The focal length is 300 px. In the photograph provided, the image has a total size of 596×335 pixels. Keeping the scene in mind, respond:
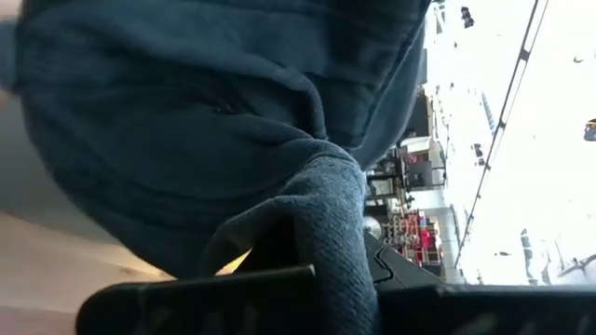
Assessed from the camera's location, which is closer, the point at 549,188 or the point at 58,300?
the point at 58,300

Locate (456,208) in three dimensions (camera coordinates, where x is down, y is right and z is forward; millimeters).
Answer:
(660, 2674, 5120)

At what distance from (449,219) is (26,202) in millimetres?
5593

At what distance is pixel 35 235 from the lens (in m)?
0.233

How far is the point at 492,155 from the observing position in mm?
4351

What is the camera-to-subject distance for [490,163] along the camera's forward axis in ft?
14.455

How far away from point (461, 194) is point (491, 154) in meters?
0.951

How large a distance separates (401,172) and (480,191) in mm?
1264

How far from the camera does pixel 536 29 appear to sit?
3.134 m

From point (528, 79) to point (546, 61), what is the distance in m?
0.291

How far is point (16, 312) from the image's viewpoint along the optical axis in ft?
0.712

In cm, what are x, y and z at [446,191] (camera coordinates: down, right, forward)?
(36.1, 251.9, 516.7)

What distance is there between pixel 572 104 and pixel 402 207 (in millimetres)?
2878

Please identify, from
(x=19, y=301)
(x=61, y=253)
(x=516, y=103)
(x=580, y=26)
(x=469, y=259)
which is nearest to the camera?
(x=19, y=301)

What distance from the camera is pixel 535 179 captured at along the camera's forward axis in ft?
11.967

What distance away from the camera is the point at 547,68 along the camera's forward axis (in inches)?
123.66

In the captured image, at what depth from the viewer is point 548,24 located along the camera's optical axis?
3034 mm

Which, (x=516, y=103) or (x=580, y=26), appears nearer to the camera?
(x=580, y=26)

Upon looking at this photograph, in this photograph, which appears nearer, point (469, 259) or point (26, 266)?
point (26, 266)

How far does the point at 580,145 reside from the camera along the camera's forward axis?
9.702 ft

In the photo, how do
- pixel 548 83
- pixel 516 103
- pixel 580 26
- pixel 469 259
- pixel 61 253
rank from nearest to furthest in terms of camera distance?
pixel 61 253 → pixel 580 26 → pixel 548 83 → pixel 516 103 → pixel 469 259

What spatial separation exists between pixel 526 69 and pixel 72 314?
4392 mm

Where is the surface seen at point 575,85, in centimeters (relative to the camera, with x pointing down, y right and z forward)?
(-82.0, 264.7, 287.3)
